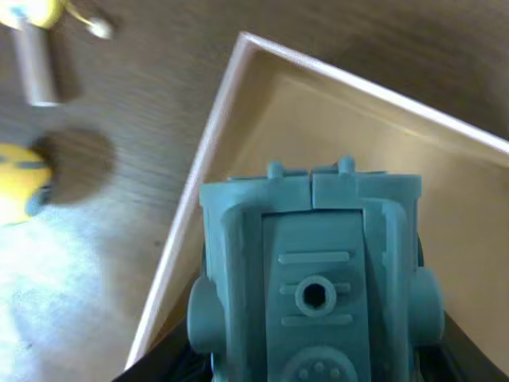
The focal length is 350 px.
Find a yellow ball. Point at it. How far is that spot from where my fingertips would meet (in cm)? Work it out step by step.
Where the fingertips would meet: pixel (299, 316), depth ≈ 9.5 cm
Yellow ball: pixel (7, 173), depth ≈ 22.8 cm
Forward = object depth - fingertip depth = 22.8 - 9.5 = 13.3 cm
Right of the fingertips ≈ -19.5 cm
Down from the fingertips ≈ -4.6 cm
Total distance = √(forward² + right² + down²) = √(13.3² + (-19.5)² + (-4.6)²) = 24.0 cm
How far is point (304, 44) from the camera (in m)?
0.235
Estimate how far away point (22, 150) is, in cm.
24.3
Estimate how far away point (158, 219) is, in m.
0.267
